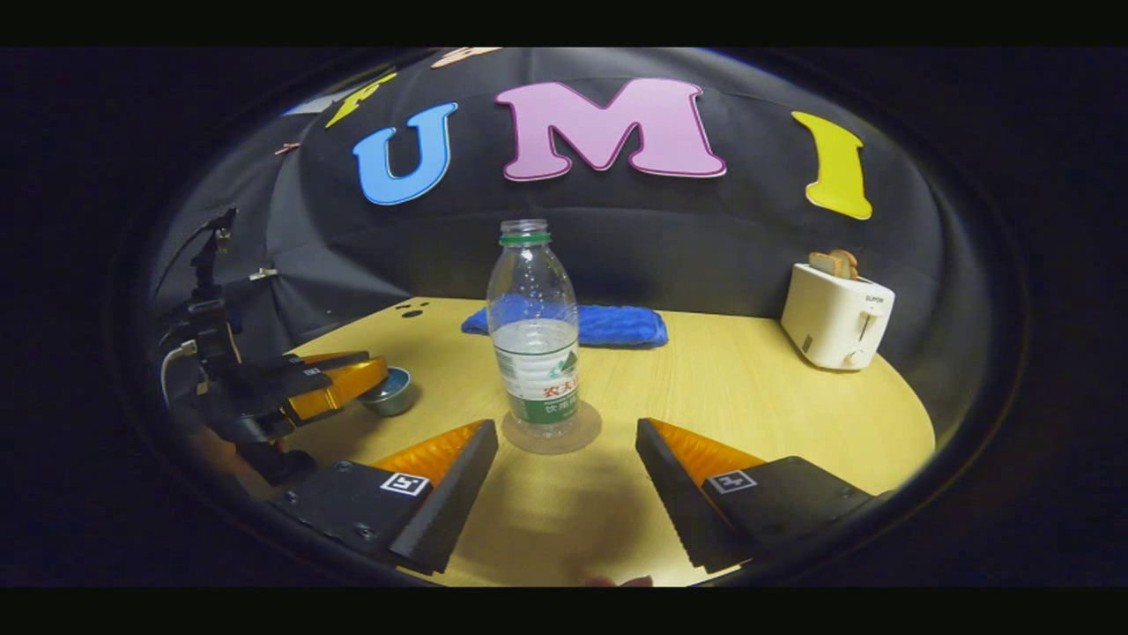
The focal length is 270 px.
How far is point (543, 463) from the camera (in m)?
0.199
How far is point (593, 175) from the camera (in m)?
0.381
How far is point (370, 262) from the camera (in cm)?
56.5
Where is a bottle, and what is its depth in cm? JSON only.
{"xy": [530, 298], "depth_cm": 16.5}
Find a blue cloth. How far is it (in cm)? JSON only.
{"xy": [628, 327], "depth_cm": 39.9}
